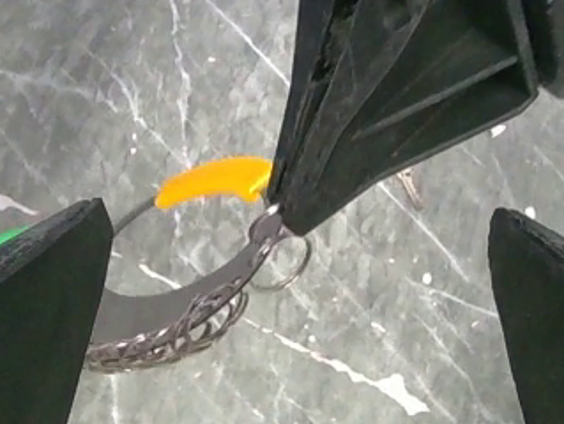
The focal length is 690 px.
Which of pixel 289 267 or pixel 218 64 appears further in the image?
pixel 218 64

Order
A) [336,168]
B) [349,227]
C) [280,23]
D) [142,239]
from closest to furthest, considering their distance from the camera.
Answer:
[336,168]
[142,239]
[349,227]
[280,23]

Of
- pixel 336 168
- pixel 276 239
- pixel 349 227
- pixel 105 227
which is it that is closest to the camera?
pixel 105 227

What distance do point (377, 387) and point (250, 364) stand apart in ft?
0.287

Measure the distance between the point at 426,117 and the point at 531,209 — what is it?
14.85 inches

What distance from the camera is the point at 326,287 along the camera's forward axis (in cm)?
48.7

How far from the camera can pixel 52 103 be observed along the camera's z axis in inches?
18.91

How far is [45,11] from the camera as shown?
49.8 centimetres

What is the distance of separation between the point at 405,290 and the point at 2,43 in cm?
33.6

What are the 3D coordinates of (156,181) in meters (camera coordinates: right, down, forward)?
(-0.086, -0.022, 0.481)

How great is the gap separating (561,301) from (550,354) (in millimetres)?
11

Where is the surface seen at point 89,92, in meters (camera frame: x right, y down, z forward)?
(-0.136, -0.085, 0.488)

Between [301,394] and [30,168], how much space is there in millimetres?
232

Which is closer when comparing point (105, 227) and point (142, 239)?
point (105, 227)

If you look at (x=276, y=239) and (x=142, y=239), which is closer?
(x=276, y=239)

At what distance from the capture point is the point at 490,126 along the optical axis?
19.5 centimetres

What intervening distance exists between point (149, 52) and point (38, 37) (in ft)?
0.259

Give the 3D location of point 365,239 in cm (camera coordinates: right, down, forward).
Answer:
(6.0, 1.9, 50.3)

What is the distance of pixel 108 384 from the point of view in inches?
17.31

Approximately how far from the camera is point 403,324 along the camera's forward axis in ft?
1.613

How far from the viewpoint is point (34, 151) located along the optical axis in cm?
46.9

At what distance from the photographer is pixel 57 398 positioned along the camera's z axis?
0.417 ft

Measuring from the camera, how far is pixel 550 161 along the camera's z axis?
55.9 centimetres
